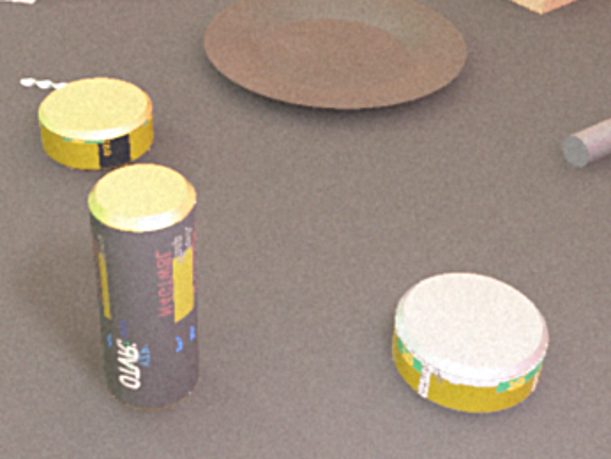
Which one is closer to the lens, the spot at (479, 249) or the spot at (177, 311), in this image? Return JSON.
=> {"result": "spot at (177, 311)"}
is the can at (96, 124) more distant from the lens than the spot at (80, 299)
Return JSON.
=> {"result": true}
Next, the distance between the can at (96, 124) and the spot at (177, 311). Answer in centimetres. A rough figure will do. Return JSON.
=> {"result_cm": 25}
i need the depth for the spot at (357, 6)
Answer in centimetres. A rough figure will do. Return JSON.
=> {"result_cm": 95}
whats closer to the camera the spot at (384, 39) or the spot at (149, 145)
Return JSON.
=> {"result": "spot at (149, 145)"}
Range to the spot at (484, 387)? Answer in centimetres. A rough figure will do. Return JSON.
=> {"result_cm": 55}
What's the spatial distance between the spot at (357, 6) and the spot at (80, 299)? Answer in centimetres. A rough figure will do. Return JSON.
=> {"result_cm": 45}
